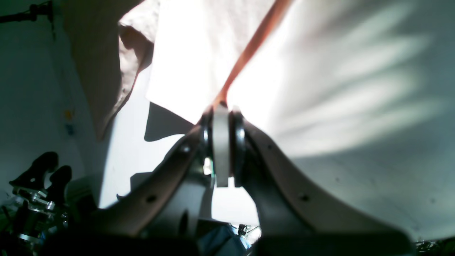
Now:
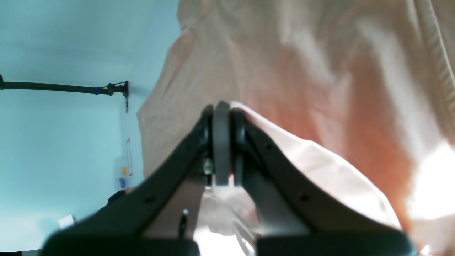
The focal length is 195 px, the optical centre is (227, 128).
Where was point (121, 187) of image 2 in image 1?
[68, 134]
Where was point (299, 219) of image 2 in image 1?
on the gripper
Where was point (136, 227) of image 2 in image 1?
on the gripper
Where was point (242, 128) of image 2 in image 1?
on the gripper
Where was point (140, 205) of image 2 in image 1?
on the gripper
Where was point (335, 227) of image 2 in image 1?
on the gripper
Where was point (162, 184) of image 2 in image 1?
on the gripper
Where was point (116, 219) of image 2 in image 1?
on the gripper
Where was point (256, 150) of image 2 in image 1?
on the gripper
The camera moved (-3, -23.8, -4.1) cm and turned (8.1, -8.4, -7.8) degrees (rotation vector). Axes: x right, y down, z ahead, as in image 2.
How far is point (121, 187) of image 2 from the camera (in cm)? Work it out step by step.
In image 1: (68, 134)
Lens distortion: small
Without the rotation = (68, 134) rotated by (-8.1, 8.4, 7.8) degrees = (109, 142)
Disparity in y = 142 - 187 = -45 px
Pixels from centre = 142 - 128 = 14 px
Depth = (focal length * move down - pixels from centre * move ahead) / disparity = (195 * (-23.8) - 14 * (-4.1)) / (-45) = (-4641 - (-57.4)) / (-45) = -4583.6 / (-45) = 101.9 cm
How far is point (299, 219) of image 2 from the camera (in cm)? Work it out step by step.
In image 1: it moves with the camera, so can't triangulate
Estimated depth ~ 5.2 cm
